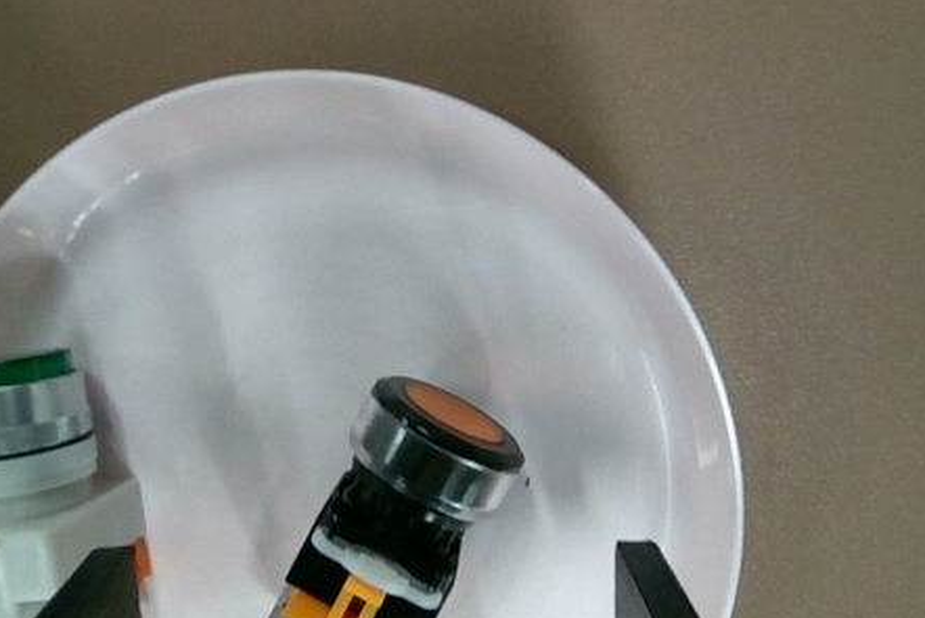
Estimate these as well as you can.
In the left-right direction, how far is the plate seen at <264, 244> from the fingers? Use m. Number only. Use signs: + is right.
-0.027
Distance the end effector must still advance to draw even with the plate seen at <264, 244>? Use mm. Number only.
29
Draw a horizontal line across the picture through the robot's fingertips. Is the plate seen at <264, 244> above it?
yes
